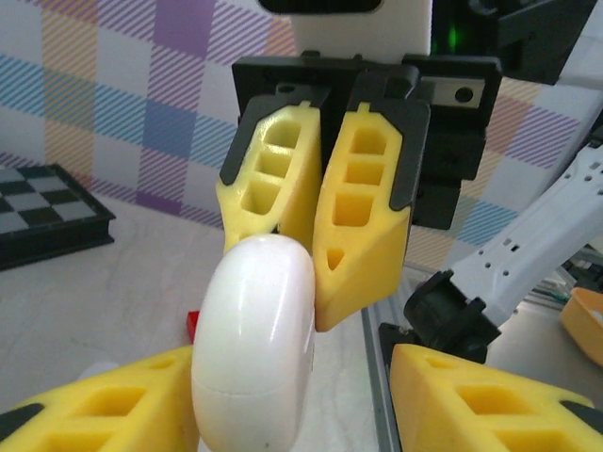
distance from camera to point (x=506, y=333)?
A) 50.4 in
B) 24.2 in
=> B
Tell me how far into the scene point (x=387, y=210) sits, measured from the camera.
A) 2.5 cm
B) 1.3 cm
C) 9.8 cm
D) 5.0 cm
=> C
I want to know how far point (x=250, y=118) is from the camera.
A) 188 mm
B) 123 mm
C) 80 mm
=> B
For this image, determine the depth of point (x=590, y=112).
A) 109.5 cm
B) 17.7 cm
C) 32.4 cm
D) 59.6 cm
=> D
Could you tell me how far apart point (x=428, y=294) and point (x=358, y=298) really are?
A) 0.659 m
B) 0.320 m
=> B
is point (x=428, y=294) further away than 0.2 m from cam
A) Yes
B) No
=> A
